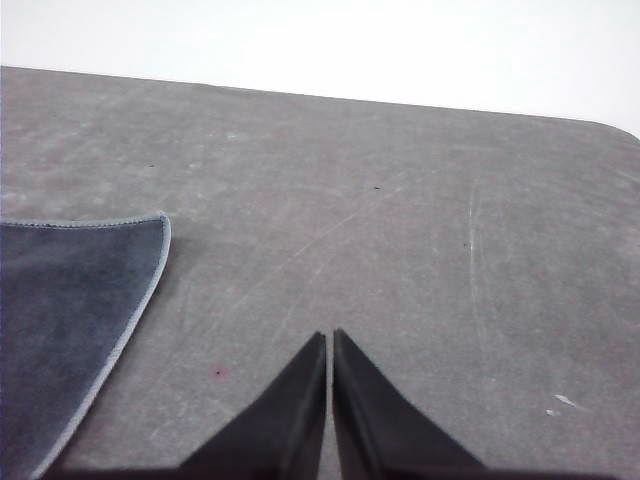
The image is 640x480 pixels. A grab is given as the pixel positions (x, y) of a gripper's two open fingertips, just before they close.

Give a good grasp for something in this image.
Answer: [[133, 245], [174, 214]]

